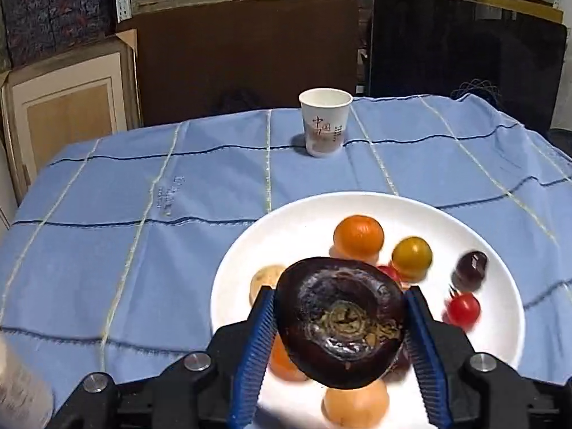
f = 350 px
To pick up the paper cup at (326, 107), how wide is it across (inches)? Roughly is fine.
2
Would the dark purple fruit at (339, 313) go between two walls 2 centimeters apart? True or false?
false
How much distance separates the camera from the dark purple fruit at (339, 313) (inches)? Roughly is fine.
4
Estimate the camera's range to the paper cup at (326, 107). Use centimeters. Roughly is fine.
44
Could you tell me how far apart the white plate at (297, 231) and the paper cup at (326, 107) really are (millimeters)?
182
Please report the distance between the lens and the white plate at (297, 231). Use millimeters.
341
